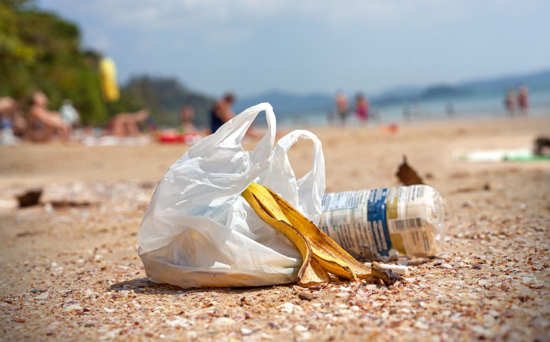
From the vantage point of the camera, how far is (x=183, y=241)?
249 centimetres

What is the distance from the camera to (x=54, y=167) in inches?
393

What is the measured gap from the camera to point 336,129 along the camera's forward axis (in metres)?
20.8

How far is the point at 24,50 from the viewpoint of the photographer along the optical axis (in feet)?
34.7

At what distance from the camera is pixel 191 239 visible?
2459 millimetres

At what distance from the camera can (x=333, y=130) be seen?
65.7 feet

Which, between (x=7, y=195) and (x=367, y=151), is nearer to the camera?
(x=7, y=195)

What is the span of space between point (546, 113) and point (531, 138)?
41.3ft

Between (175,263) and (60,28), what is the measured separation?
50775 mm

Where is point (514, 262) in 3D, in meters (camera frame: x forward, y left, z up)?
(2.53, -1.22, -0.46)

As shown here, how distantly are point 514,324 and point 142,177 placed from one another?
6.42 metres

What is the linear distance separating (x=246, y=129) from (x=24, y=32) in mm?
13168

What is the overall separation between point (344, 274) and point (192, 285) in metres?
0.76

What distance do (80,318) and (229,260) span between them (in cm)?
69

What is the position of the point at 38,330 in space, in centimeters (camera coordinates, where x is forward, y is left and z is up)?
(194, 92, -62)

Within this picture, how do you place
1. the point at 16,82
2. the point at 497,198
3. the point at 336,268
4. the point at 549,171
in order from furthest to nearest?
the point at 16,82 → the point at 549,171 → the point at 497,198 → the point at 336,268

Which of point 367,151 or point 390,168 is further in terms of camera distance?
point 367,151

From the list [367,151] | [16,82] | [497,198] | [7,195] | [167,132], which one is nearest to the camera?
[497,198]

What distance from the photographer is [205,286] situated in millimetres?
2471

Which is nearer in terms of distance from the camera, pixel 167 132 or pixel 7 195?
pixel 7 195

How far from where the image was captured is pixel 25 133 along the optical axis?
1608 cm

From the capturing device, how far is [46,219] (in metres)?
5.19

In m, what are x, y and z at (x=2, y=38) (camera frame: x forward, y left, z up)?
(9.80, 5.39, 2.61)
